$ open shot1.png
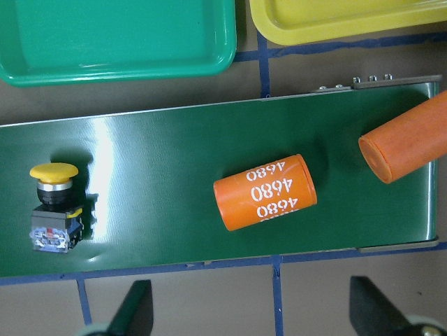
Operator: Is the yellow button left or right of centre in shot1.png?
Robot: left
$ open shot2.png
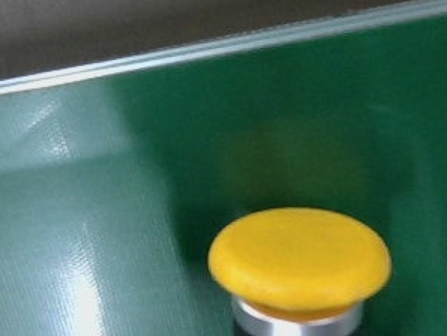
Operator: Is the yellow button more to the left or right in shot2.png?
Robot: right
